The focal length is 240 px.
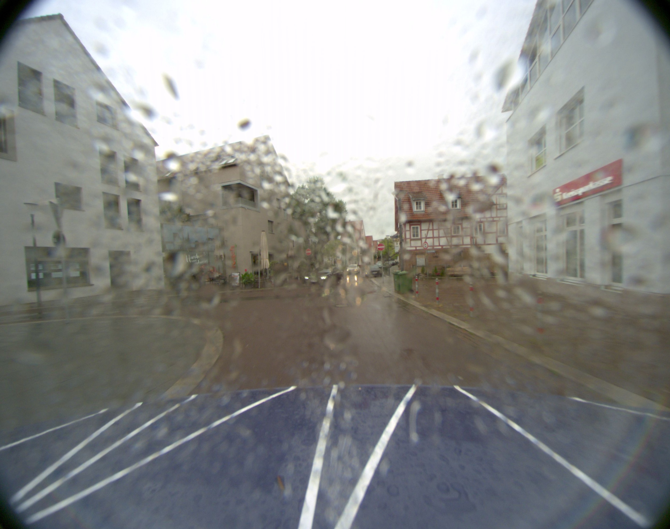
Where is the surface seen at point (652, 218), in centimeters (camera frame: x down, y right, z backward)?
(-108, 708, -527)

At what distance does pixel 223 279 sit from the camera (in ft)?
71.0

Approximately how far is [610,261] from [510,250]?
6648 mm

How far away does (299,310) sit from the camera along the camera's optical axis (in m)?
8.58

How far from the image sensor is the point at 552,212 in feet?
29.4

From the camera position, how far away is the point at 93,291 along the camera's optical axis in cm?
1442

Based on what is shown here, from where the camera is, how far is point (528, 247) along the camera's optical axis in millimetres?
10995

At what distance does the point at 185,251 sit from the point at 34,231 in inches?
330

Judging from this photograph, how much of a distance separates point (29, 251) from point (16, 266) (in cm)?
112

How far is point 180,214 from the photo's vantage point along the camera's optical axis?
65.8ft

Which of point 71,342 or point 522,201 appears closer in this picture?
point 71,342

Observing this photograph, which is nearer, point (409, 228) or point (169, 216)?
point (169, 216)

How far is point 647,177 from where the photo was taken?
5.36 metres

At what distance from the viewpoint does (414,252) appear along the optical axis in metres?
23.4

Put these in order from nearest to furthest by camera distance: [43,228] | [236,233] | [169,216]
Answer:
[43,228]
[169,216]
[236,233]

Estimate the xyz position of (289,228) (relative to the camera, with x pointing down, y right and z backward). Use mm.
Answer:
(-4947, -6076, -30292)

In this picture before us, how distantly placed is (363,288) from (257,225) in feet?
47.0

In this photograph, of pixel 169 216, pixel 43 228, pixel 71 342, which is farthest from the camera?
pixel 169 216

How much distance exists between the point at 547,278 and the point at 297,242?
30860 mm

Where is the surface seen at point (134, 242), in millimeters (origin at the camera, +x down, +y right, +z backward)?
(-1727, -14316, -16640)

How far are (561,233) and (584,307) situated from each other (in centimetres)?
302

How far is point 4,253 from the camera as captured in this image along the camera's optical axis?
1136 cm

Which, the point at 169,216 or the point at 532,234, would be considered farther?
the point at 169,216
